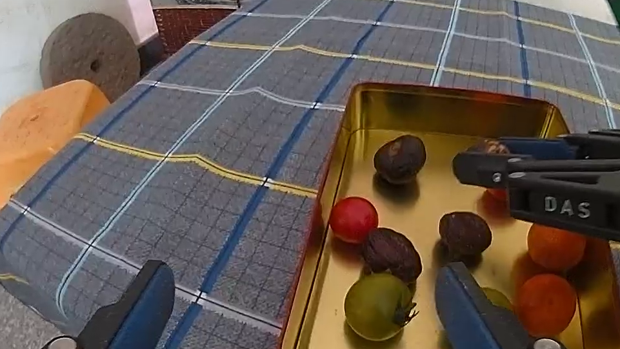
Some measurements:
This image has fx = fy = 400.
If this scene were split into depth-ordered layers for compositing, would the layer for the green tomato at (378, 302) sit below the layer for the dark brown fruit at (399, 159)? No
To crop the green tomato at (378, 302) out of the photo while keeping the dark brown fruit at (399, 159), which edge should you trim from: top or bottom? Bottom
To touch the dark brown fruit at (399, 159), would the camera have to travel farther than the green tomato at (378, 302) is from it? Yes
